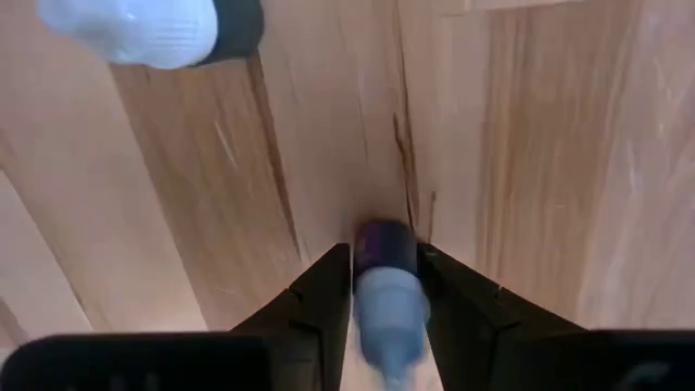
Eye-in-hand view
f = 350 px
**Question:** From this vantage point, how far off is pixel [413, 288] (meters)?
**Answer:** 0.083

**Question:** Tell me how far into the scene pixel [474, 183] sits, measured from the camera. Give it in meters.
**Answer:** 0.105

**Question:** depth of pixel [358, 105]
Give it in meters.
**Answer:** 0.100

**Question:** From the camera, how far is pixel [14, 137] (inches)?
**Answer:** 4.7

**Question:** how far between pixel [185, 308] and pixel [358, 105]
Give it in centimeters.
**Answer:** 11.3

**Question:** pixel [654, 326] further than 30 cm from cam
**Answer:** No.

